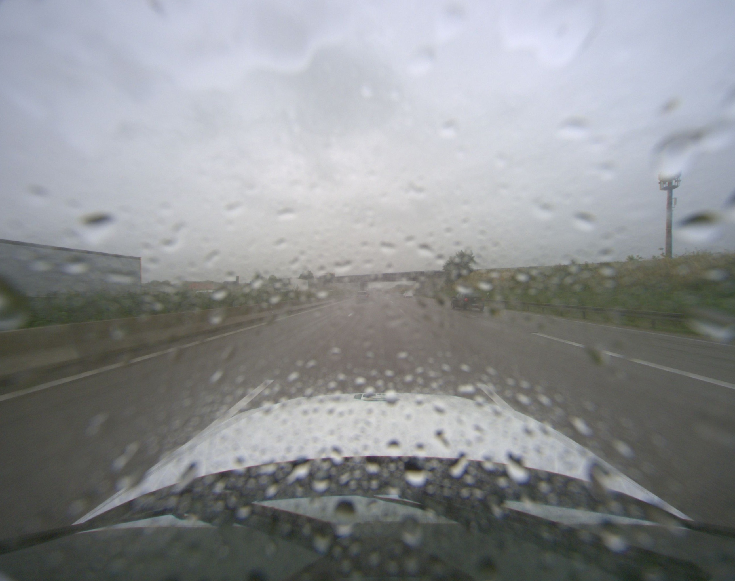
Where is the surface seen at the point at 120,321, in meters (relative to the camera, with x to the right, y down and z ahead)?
(-6.74, 0.86, 7.36)

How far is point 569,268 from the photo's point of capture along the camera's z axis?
2613 cm

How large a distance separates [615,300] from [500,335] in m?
14.1

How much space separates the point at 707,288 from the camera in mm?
13551

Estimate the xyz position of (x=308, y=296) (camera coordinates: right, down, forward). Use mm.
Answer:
(-6430, 702, 27814)

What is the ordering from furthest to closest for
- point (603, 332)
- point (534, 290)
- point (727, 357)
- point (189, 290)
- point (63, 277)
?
point (534, 290), point (63, 277), point (189, 290), point (603, 332), point (727, 357)

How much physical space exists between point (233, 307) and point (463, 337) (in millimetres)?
10801

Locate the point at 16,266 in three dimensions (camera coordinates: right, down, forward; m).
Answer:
(-18.28, -1.15, 14.10)

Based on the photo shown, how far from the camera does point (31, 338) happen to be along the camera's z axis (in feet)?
17.8

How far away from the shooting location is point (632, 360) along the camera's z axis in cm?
586

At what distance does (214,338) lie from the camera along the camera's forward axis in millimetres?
9073

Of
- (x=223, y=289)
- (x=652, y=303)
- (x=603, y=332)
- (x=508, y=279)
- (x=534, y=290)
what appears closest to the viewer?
(x=603, y=332)

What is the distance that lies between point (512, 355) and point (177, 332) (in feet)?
33.2

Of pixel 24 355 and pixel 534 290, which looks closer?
pixel 24 355

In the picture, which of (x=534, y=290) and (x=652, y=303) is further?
(x=534, y=290)

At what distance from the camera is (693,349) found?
6.88 meters

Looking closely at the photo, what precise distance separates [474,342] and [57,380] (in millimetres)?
9837

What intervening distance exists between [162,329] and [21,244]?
530 inches

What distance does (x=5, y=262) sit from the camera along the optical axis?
12984 mm

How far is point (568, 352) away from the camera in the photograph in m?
6.62

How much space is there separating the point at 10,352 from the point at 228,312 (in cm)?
740

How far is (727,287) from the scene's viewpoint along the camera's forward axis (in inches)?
502

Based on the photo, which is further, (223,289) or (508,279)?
(508,279)
